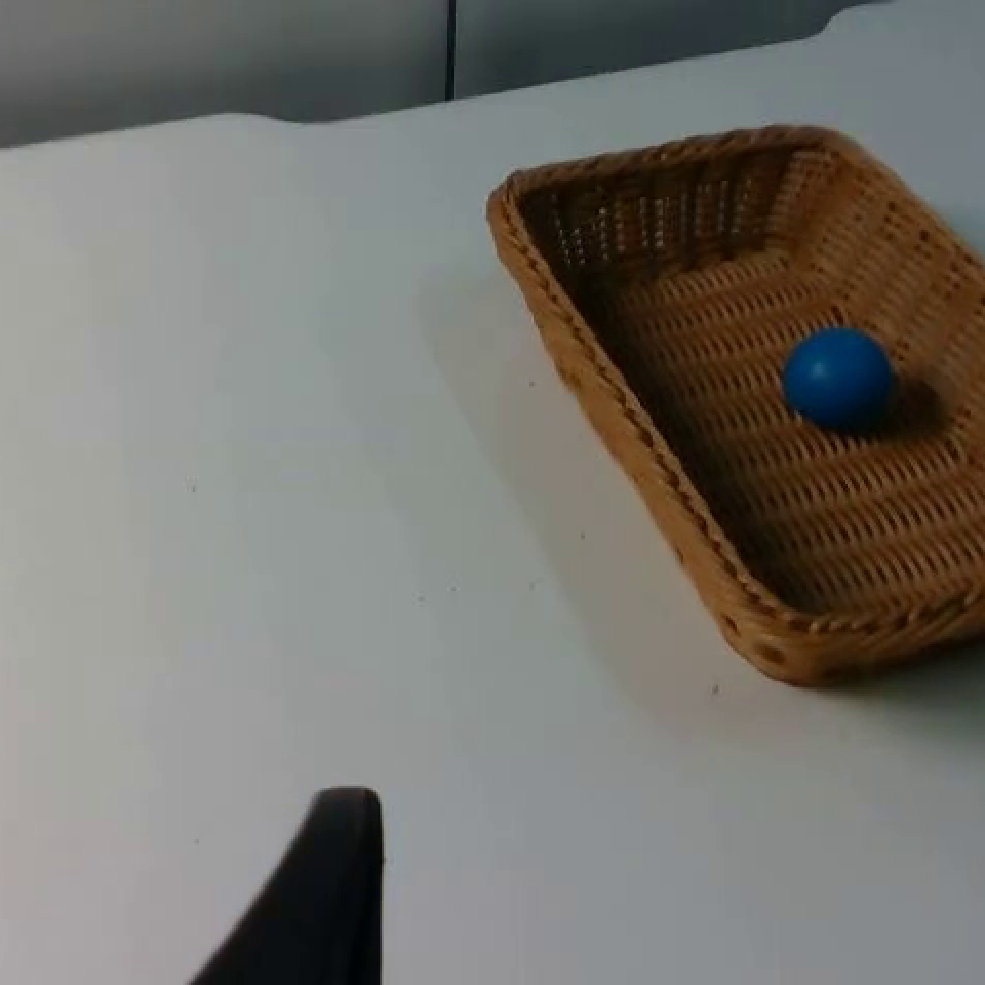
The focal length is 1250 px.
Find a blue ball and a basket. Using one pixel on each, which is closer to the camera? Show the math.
Blue ball: at (838, 370), depth ≈ 54.0 cm
Basket: at (674, 265), depth ≈ 64.3 cm
Compare the depths: 54.0 < 64.3
Answer: blue ball
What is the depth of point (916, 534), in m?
0.523
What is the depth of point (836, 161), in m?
0.625
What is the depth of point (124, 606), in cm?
50.7
